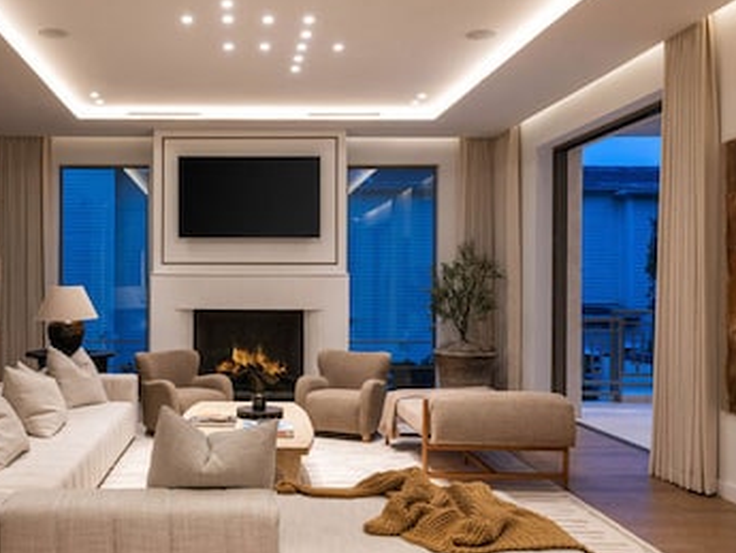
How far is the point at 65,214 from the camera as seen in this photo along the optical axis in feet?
29.6

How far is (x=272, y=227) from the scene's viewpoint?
8.71m

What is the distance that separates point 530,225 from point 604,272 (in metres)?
3.26

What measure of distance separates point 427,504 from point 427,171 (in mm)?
6755

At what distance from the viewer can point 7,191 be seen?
28.1 ft

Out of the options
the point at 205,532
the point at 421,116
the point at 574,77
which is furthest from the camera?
the point at 421,116

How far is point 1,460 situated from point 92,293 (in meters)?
5.48

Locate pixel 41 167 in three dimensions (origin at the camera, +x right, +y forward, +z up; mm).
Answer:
(-3525, 8646, 1184)

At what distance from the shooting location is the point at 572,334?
8482mm

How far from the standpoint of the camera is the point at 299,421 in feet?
18.7

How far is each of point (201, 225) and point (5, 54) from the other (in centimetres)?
323

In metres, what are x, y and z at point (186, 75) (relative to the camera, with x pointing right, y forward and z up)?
(-1.52, 6.88, 1.68)

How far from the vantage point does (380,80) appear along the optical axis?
7264mm

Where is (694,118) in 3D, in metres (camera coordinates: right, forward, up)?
(2.02, 5.63, 0.99)

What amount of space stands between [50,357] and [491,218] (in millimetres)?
5206

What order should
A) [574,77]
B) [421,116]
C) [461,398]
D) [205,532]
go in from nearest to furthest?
[205,532] < [461,398] < [574,77] < [421,116]

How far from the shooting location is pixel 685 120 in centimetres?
572

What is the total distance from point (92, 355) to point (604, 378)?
19.0ft

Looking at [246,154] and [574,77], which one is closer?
[574,77]

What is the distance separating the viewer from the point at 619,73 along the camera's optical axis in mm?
6900

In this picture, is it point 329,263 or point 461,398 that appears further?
point 329,263

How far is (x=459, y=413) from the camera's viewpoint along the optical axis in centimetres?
544

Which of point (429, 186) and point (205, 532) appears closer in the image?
point (205, 532)
